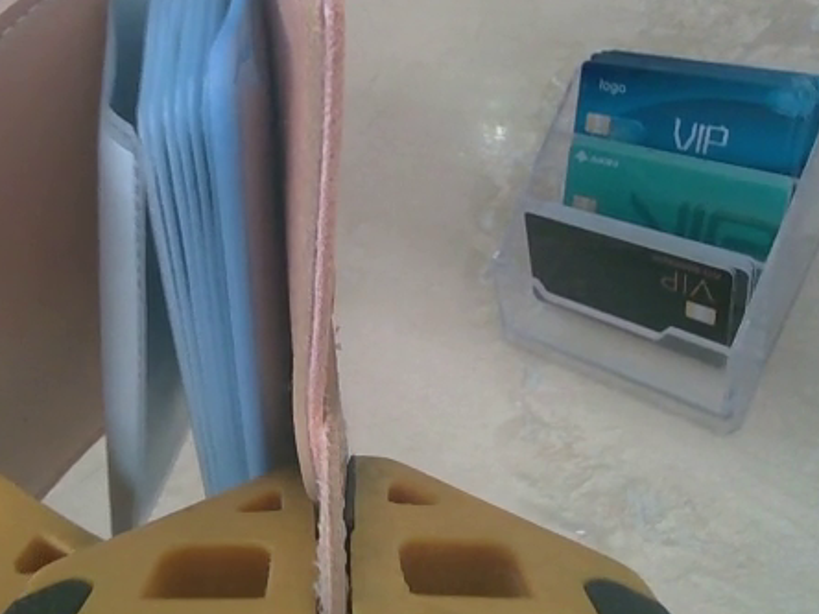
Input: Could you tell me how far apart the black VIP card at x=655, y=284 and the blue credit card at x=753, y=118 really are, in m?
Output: About 0.07 m.
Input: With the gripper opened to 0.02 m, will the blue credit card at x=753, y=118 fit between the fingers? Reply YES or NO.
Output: NO.
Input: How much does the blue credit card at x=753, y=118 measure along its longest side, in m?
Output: About 0.09 m.
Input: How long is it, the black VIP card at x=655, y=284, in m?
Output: About 0.09 m.
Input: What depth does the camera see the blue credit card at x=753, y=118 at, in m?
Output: About 0.27 m.
